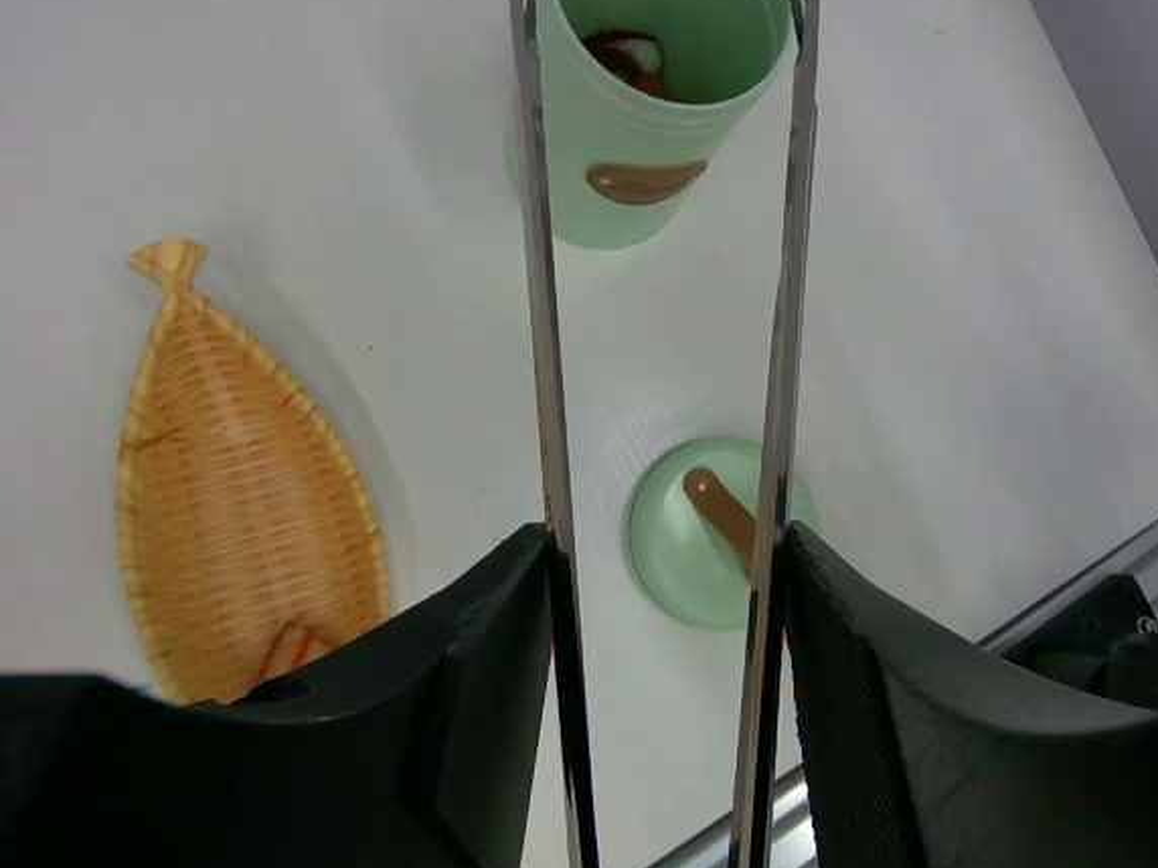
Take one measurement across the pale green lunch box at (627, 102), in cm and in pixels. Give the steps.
True size ≈ 9.2 cm
Edge pixels: (543, 102), (756, 102)
Size in the image = 756 − 543 = 213 px
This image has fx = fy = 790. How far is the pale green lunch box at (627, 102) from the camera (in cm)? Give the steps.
Distance = focal length × true size ÷ size in the image = 790 × 9.2 ÷ 213 = 34.1 cm
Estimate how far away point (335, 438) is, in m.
0.371
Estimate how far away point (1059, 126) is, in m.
0.561
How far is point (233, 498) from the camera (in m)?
0.378
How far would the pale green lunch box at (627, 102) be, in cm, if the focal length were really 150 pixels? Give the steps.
Distance = focal length × true size ÷ size in the image = 150 × 9.2 ÷ 213 = 6.5 cm
